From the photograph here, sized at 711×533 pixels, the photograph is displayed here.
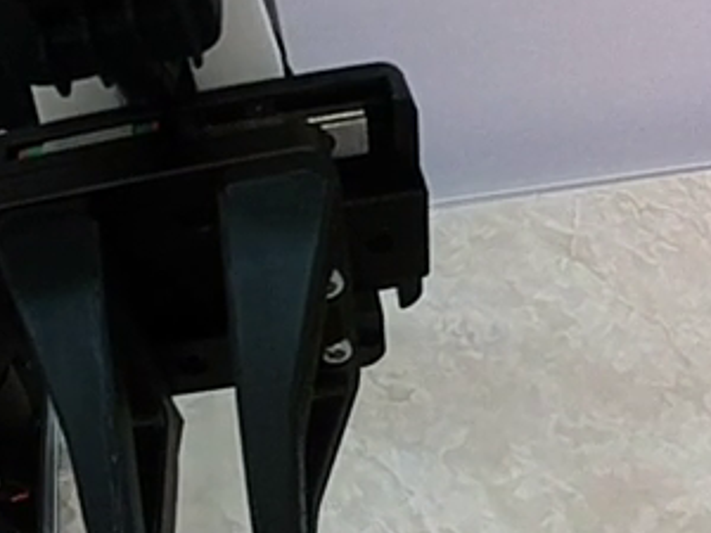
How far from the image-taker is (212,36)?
0.12 metres

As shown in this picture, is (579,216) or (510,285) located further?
(579,216)

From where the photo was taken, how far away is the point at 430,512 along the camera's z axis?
486mm

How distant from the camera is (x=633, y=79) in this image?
695mm

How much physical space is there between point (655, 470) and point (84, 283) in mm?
465

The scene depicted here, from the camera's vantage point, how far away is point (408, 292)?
7.84 inches

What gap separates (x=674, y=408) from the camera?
537 millimetres

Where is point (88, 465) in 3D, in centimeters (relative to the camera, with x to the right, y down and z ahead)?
(-4.1, 3.1, 11.9)

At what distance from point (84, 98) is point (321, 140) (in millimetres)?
59

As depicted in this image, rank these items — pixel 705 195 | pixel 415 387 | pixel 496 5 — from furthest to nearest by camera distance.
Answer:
pixel 705 195 → pixel 496 5 → pixel 415 387

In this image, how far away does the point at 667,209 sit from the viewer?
2.242 ft

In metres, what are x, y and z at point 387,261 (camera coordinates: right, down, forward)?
(0.007, -0.001, 0.183)

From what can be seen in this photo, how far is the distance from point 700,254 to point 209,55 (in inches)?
22.37

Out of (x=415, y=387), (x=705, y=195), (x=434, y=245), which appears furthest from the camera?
(x=705, y=195)

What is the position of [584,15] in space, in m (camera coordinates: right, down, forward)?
(0.194, -0.207, 0.636)

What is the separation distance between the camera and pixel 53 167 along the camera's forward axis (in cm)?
14.8

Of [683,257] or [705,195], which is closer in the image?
[683,257]

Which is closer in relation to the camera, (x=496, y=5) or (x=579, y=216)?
(x=496, y=5)

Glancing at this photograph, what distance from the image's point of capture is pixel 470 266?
637 mm

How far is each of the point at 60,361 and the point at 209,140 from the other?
0.05m

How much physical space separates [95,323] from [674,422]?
492 millimetres

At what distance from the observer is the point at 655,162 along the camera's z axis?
2.545 ft

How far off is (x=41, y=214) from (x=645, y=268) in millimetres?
574
